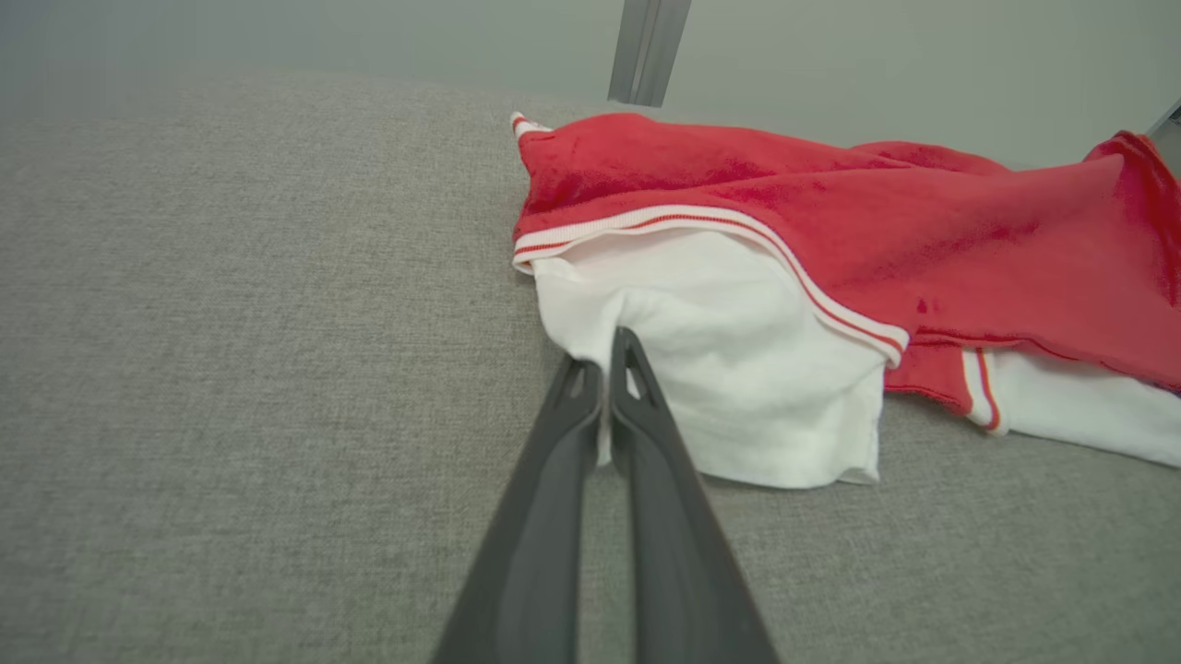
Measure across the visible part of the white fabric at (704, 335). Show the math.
Actual size ≈ 11.9 cm
Edge pixels: (594, 239), (871, 482)
Size in pixels = √((871 - 594)² + (482 - 239)²) = 368 px
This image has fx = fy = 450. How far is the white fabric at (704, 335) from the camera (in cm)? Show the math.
Depth = focal length · actual size / size in pixels = 450 · 11.9 / 368 = 14.6 cm
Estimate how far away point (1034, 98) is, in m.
0.676
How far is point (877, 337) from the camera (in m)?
0.158
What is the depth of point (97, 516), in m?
0.103
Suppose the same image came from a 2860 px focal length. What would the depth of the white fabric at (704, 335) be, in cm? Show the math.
Depth = focal length · actual size / size in pixels = 2860 · 11.9 / 368 = 92.5 cm
